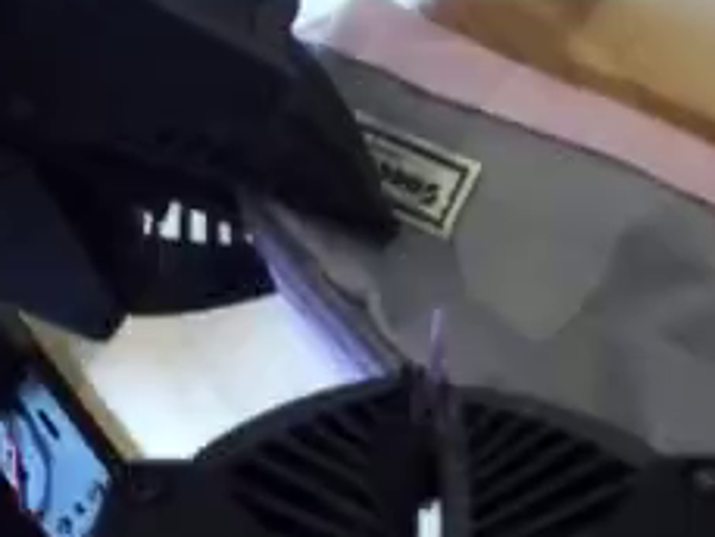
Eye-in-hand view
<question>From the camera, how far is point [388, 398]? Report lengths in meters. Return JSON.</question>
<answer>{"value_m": 0.17}</answer>
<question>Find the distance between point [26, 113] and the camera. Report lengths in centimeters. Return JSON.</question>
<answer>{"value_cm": 23}</answer>
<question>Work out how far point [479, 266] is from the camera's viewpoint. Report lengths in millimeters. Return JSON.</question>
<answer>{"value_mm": 264}</answer>
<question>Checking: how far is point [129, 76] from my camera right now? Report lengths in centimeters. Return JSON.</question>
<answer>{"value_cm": 22}</answer>
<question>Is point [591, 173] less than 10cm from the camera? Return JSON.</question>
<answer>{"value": false}</answer>
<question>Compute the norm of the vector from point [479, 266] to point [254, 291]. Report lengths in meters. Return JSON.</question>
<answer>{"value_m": 0.05}</answer>
